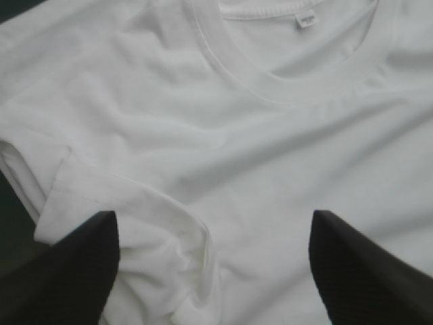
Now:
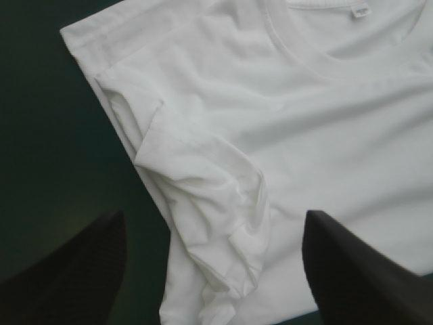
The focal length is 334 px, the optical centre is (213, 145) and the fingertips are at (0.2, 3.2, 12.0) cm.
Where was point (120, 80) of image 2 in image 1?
[12, 125]
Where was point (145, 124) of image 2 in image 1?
[47, 182]
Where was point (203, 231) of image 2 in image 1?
[138, 314]
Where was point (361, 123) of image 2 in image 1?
[317, 152]
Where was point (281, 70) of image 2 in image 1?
[220, 96]
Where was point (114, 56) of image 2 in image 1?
[4, 92]
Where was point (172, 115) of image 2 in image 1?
[83, 167]
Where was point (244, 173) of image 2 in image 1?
[185, 229]
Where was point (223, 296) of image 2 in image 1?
out of view
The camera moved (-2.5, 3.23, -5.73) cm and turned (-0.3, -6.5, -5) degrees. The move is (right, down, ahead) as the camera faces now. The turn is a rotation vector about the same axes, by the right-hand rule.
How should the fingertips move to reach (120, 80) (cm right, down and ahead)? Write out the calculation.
Same point in image 1: (12, 125)
Lens distortion: small
With the camera's turn undone = (12, 125) rotated by (0.3, 6.5, 5) degrees = (63, 110)
Disparity in x = 63 - 120 = -57 px
Pixels from centre = 63 - 213 = -150 px
Depth = (focal length * move right - pixels from centre * move ahead) / disparity = (334 * (-2.5) - (-150) * (-5.73)) / (-57) = (-835 - 859.5) / (-57) = -1694.5 / (-57) = 29.7 cm
Right of the camera = (x - centre x) * depth / focal length = (120 - 213) * 29.7 / 334 = -8.3 cm
Down from the camera = (y - centre y) * depth / focal length = (80 - 145) * 29.7 / 334 = -5.8 cm
Offset = (right, down, depth) - fingertips = (-8.3, -5.8, 29.7) - (0.2, 3.2, 12.0) = (-8.5, -9.0, 17.7) cm
Is that point where the fingertips would close? no
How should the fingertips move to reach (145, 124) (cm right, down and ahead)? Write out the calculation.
Same point in image 1: (47, 182)
Lens distortion: small
With the camera's turn undone = (47, 182) rotated by (0.3, 6.5, 5) degrees = (90, 166)
Disparity in x = 90 - 145 = -55 px
Pixels from centre = 90 - 213 = -123 px
Depth = (focal length * move right - pixels from centre * move ahead) / disparity = (334 * (-2.5) - (-123) * (-5.73)) / (-55) = (-835 - 704.79) / (-55) = -1539.79 / (-55) = 28.0 cm
Right of the camera = (x - centre x) * depth / focal length = (145 - 213) * 28.0 / 334 = -5.7 cm
Down from the camera = (y - centre y) * depth / focal length = (124 - 145) * 28.0 / 334 = -1.8 cm
Offset = (right, down, depth) - fingertips = (-5.7, -1.8, 28.0) - (0.2, 3.2, 12.0) = (-5.9, -5.0, 16.0) cm
Is that point where the fingertips would close? no
